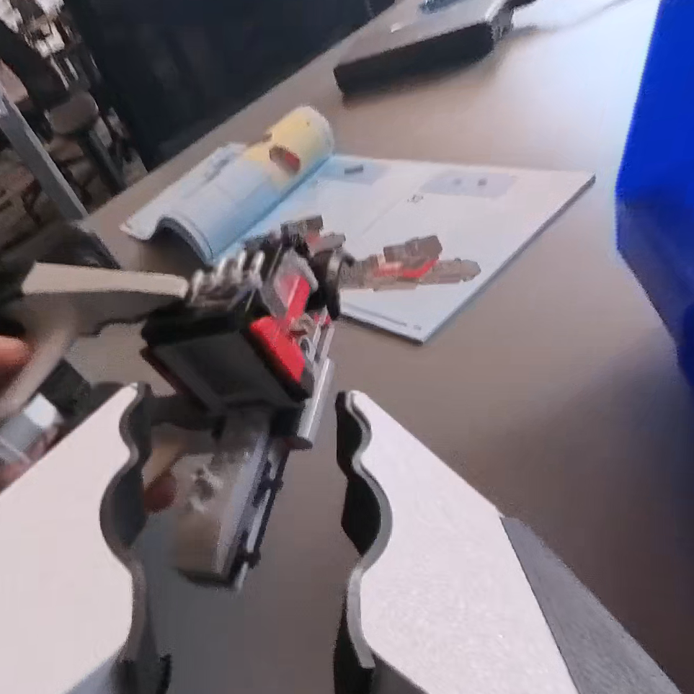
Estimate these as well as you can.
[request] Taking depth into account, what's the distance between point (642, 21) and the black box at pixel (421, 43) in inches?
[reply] ~5.7 in
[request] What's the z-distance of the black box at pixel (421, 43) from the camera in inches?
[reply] ~19.7 in
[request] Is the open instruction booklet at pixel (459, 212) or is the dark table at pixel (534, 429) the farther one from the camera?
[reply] The open instruction booklet
